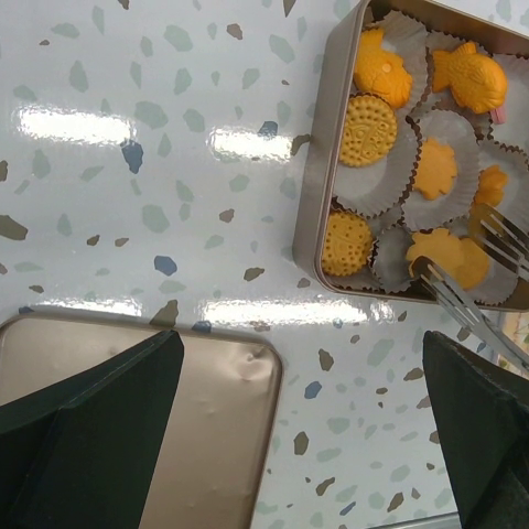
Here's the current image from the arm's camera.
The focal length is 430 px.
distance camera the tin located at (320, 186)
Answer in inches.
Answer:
about 10.6 inches
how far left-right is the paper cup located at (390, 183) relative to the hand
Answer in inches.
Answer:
right: 2.2 inches
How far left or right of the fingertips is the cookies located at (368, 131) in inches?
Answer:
right: 1.5 inches
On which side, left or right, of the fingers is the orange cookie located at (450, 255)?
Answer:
right
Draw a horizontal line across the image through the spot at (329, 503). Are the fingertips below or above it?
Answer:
above
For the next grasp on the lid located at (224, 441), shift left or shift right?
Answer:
left
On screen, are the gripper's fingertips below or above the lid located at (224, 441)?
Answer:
above
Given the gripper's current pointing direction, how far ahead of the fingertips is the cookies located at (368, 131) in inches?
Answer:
about 7.1 inches
